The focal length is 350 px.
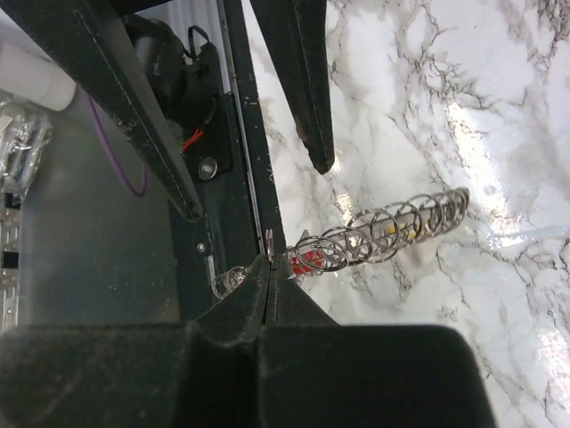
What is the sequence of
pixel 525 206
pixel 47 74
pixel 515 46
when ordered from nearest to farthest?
1. pixel 525 206
2. pixel 515 46
3. pixel 47 74

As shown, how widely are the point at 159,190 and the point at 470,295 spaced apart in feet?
1.33

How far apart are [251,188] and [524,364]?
31.5cm

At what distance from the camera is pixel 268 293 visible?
0.10 meters

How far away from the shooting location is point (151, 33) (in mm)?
356

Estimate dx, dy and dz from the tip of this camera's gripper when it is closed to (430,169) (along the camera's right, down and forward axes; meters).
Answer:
(0.141, -0.063, 0.180)

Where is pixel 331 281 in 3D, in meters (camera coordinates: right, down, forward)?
(0.045, 0.066, 0.356)

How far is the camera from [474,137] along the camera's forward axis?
0.32 metres

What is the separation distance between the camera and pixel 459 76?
331mm

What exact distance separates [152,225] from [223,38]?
0.922 ft

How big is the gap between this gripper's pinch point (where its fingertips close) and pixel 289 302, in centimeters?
5.8

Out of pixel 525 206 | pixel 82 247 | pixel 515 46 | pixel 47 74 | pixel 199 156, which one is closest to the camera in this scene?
pixel 525 206

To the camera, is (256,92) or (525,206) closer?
(525,206)

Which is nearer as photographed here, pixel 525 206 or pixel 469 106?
pixel 525 206

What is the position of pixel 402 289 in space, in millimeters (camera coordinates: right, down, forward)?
(106, 68, 323)

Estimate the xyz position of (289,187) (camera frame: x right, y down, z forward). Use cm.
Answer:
(0.3, -3.2, 39.8)

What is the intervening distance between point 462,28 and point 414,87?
0.229ft

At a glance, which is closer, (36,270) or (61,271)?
(61,271)

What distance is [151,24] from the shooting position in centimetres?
35.9

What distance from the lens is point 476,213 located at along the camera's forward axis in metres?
0.30

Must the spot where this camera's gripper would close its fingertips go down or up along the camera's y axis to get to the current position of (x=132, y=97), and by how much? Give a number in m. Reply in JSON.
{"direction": "up", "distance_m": 0.050}

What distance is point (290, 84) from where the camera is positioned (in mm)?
114

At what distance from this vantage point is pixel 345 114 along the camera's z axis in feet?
1.25

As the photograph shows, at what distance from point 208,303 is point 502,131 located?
35.5cm

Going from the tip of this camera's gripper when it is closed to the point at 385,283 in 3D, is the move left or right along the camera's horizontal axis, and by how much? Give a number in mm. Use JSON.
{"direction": "right", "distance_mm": 99}

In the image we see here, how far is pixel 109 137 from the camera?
0.57 m
